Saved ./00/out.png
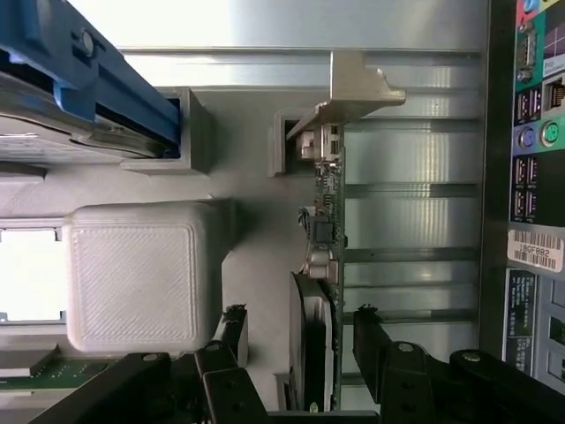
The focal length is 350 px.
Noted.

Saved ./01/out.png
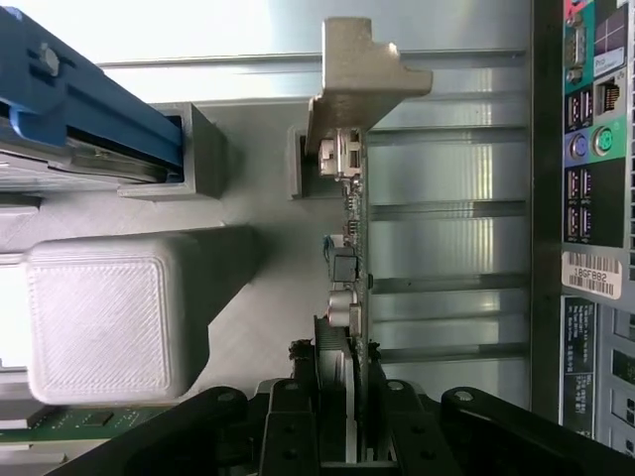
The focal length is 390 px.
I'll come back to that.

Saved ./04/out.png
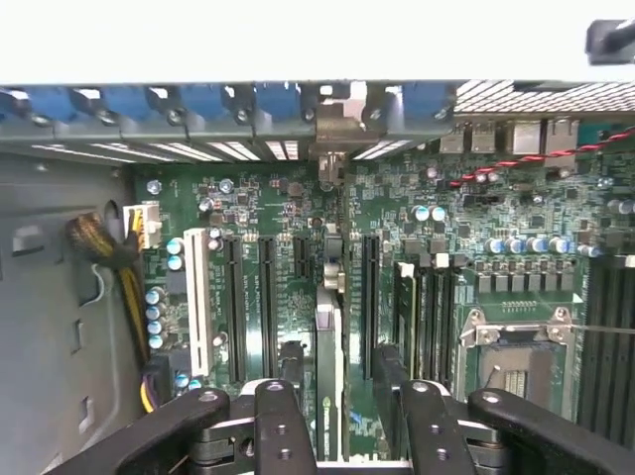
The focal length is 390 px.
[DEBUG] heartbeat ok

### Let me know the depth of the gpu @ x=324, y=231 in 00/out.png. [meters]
0.134 m.

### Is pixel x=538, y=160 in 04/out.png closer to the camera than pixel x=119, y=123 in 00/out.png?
No.

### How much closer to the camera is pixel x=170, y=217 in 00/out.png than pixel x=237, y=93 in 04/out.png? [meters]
0.047 m.

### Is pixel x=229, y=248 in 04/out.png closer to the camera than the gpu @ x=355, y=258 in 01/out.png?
No.

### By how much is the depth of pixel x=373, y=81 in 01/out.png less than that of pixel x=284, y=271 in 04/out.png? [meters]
0.155 m.

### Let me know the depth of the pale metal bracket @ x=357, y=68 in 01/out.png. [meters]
0.081 m.

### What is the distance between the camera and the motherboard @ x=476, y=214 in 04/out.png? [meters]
0.236 m.

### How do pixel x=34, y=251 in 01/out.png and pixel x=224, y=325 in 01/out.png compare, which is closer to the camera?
Pixel x=34, y=251 in 01/out.png.

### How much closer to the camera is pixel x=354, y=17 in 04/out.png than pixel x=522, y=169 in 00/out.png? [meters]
0.110 m.

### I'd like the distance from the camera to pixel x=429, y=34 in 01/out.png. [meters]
0.201 m.

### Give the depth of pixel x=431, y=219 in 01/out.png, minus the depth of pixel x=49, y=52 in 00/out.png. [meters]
0.146 m.

